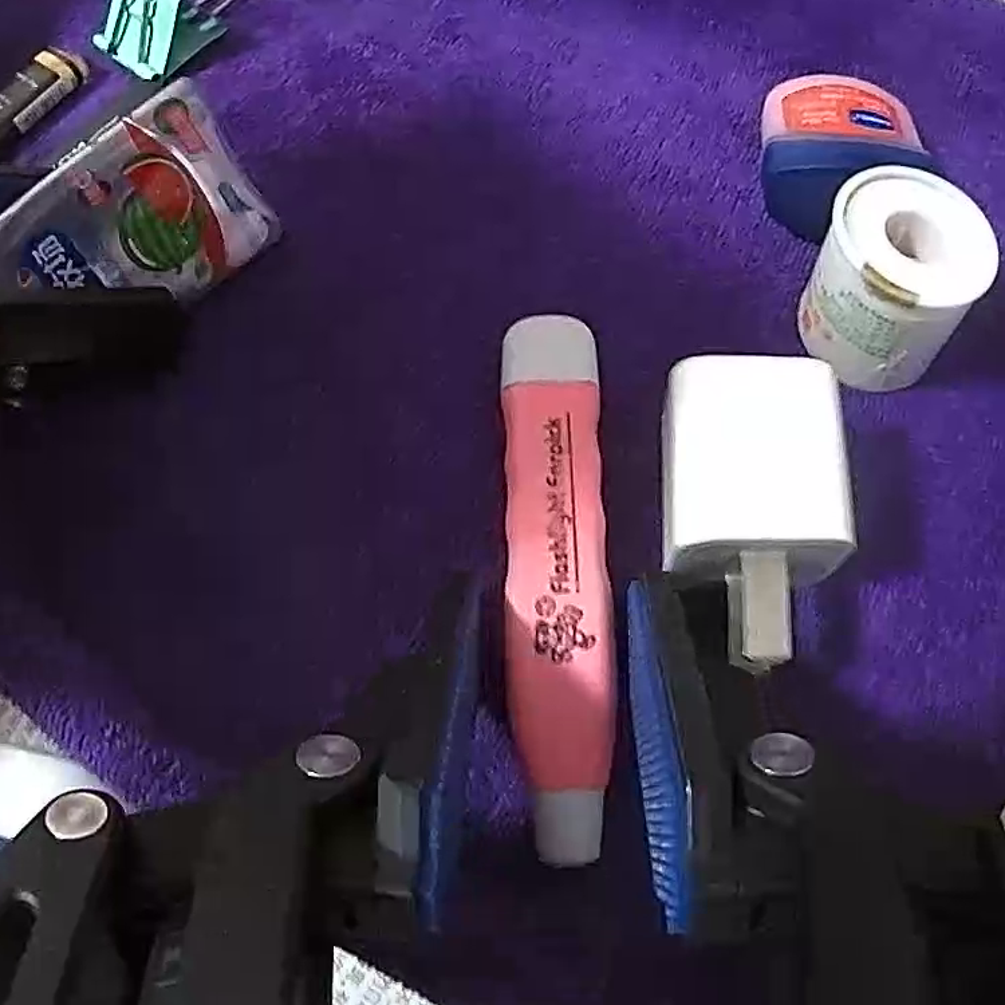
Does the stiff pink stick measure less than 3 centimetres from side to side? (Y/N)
Y
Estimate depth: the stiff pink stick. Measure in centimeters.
~12.1 centimetres
